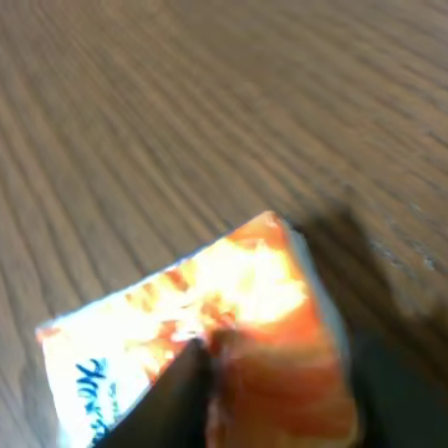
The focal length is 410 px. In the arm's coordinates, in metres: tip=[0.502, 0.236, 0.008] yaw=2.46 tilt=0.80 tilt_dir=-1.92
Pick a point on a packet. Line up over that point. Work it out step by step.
Packet: at (238, 310)
Where the gripper would land: (270, 370)
Offset right in the picture ≈ -0.001 m
Offset up in the picture ≈ 0.013 m
Picture right, in the arm's axes = (cos(yaw), sin(yaw)) = (cos(2.46), sin(2.46)) = (-0.777, 0.630)
Picture up, in the arm's axes = (-sin(yaw), cos(yaw)) = (-0.630, -0.777)
Move = offset right * picture right + offset up * picture up = -0.001 * (-0.777, 0.630) + 0.013 * (-0.630, -0.777) = (-0.007, -0.011) m
Target = tip + move = (0.502, 0.236) + (-0.007, -0.011) = (0.495, 0.225) m
Length of the move = sqrt((-0.007)^2 + (-0.011)^2) = 0.013 m
Lined up to begin with (within 0.02 m)? 0.013 < 0.02, so yes
